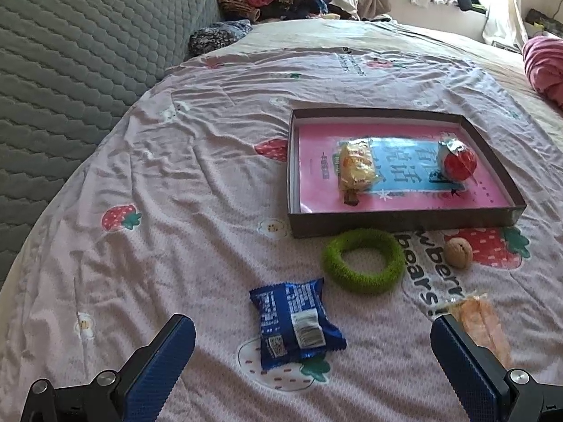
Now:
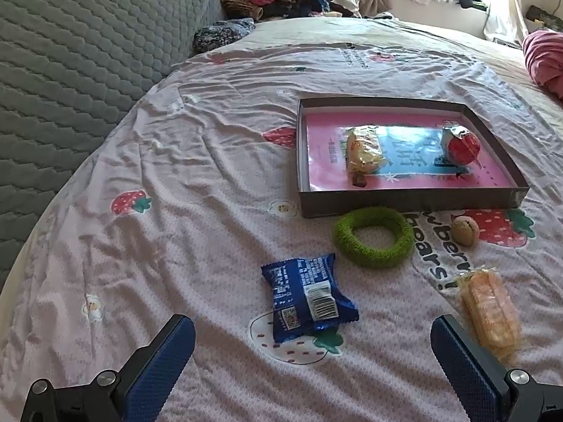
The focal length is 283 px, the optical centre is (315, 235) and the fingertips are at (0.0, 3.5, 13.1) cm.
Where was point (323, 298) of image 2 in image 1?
[310, 327]
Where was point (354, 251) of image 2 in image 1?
[343, 276]
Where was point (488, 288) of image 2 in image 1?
[479, 317]
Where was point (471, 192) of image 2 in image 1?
[466, 212]
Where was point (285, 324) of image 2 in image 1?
[272, 352]
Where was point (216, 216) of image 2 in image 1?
[205, 236]
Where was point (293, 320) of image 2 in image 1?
[280, 348]
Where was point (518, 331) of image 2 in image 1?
[507, 360]
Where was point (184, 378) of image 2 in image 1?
[174, 401]
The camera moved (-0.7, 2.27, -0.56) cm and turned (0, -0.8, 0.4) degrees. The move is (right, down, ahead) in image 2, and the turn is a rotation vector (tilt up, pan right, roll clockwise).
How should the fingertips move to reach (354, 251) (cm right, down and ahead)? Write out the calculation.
In image 1: (343, 276)
Lens distortion: small
With the camera's turn undone = (343, 276) rotated by (0, 0.8, -0.4) degrees = (347, 276)
Shift in y = 276 − 251 = 25 px
Pixels from centre = 276 − 235 = 41 px
Depth = (focal length × move down − pixels from centre × move ahead) ÷ shift = (283 × 2.27 − 41 × (-0.56)) ÷ 25 = (642.41 − (-22.96)) ÷ 25 = 665.37 ÷ 25 = 26.6 cm
Right of the camera = (x − centre x) × depth ÷ focal length = (354 − 315) × 26.6 ÷ 283 = 3.7 cm
Down from the camera = (y − centre y) × depth ÷ focal length = (251 − 235) × 26.6 ÷ 283 = 1.5 cm
Offset = (right, down, depth) − fingertips = (3.7, 1.5, 26.6) − (0.0, 3.5, 13.1) = (3.7, -2.0, 13.5) cm
If I closed now, would that point be between the fingertips? no
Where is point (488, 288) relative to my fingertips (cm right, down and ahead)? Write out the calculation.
In image 1: (479, 317)
Lens distortion: too large to triangulate
Depth ≈ 21.2 cm
Right of the camera ≈ 15.3 cm
Down from the camera ≈ 4.7 cm
Offset = (right, down, depth) − fingertips = (15.3, 4.7, 21.2) − (0.0, 3.5, 13.1) = (15.3, 1.2, 8.1) cm
If I closed now, would that point be between the fingertips? no
